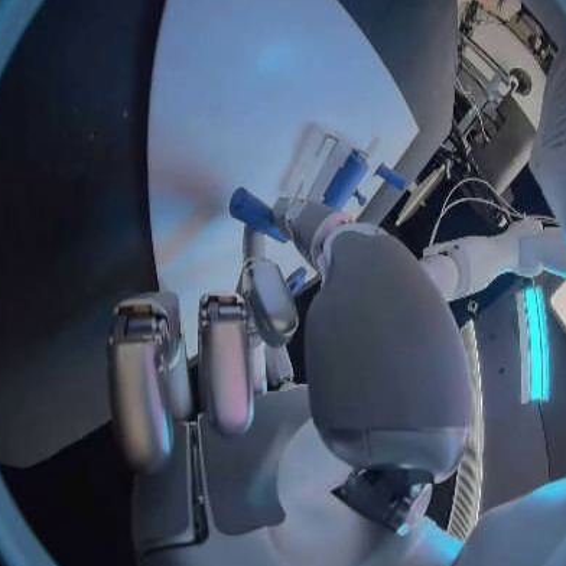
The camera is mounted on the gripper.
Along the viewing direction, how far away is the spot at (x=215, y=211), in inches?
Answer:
5.2
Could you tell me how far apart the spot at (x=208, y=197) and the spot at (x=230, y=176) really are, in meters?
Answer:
0.018
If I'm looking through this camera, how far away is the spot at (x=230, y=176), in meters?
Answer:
0.118
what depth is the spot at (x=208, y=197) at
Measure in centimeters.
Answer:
11.9
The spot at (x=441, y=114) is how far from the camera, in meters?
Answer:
0.265
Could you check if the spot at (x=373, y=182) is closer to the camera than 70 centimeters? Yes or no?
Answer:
yes
